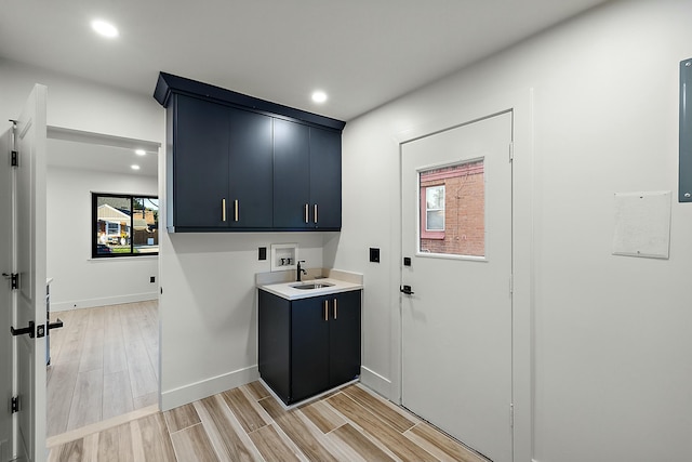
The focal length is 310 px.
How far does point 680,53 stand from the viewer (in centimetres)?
128

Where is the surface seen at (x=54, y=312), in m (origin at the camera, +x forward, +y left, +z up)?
(5.20, 4.84, -1.35)

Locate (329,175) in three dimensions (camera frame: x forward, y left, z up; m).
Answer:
(3.04, 0.16, 0.54)

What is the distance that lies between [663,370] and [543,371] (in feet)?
1.60

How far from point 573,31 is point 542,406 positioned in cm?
195

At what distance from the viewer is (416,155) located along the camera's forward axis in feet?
7.78

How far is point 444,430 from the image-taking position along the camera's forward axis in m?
2.15

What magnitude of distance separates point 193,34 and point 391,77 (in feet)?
4.16

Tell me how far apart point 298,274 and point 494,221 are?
1882 millimetres

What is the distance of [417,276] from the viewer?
2363mm

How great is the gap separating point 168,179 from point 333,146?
1.48m

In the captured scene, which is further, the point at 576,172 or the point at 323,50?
the point at 323,50

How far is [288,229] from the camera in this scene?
2.79m

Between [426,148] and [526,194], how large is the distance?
2.63ft

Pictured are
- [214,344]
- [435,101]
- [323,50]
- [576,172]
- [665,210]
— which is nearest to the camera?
[665,210]

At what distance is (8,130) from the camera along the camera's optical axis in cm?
181

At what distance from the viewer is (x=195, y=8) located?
5.01 feet

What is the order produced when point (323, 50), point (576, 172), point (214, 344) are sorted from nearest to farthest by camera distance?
point (576, 172) → point (323, 50) → point (214, 344)

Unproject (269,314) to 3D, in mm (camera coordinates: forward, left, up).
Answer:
(2705, 659, -720)

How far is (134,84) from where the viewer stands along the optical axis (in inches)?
89.5

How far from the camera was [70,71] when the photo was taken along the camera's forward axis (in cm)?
210

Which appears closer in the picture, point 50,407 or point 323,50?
point 323,50
